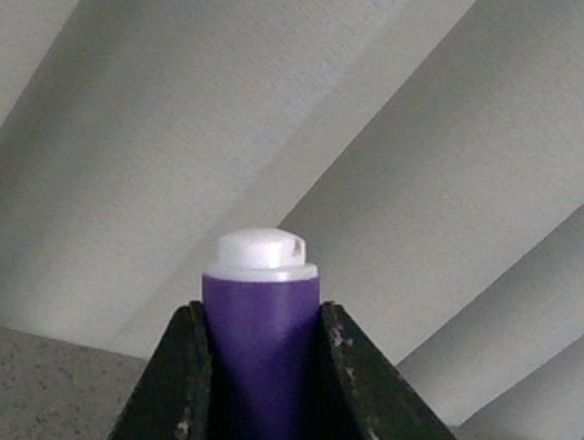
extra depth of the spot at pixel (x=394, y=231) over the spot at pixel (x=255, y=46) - 5 inches
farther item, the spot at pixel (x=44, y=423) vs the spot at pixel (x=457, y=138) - The spot at pixel (x=457, y=138)
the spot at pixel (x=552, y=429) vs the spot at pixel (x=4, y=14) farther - The spot at pixel (x=552, y=429)
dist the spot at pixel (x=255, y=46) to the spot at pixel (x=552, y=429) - 20 inches
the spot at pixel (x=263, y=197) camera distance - 14 inches
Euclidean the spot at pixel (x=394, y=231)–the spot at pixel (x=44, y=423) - 8 inches
